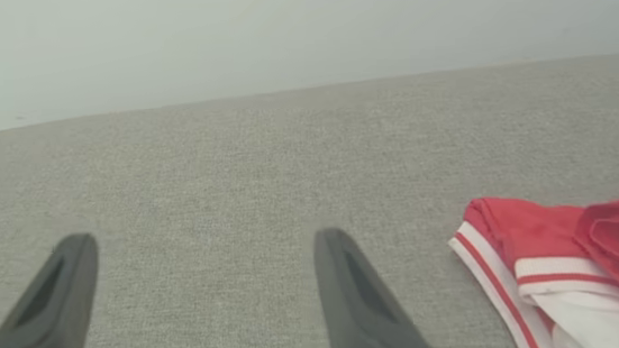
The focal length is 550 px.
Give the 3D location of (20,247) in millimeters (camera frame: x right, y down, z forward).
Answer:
(-175, 44, 311)

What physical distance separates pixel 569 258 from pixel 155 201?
0.230 meters

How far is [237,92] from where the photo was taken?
0.703 m

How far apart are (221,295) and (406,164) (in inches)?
5.89

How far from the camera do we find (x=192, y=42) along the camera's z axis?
2.193ft

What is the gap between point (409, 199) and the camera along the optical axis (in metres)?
0.318

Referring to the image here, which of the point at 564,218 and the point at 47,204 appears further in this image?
the point at 47,204

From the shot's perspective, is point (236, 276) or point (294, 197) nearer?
point (236, 276)

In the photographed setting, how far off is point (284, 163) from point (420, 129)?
0.321ft

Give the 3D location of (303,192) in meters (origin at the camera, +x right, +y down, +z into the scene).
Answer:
(-0.004, 0.011, 0.334)

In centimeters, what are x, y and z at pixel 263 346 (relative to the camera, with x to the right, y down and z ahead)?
(-2.0, 7.6, 23.6)

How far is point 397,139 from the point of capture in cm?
38.0

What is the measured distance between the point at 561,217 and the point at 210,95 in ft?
1.708

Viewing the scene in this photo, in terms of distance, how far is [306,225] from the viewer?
1.001 ft

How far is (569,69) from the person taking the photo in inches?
18.39

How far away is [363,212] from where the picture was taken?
310mm

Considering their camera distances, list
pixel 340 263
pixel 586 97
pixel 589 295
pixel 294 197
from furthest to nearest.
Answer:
pixel 586 97
pixel 294 197
pixel 589 295
pixel 340 263

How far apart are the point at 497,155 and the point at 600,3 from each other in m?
0.408

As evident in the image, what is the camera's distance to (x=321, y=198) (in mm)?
326

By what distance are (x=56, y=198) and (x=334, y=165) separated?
0.190m

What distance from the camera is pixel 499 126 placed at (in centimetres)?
38.3

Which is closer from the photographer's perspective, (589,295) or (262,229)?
(589,295)

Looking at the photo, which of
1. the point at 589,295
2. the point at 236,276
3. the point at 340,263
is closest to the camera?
the point at 340,263
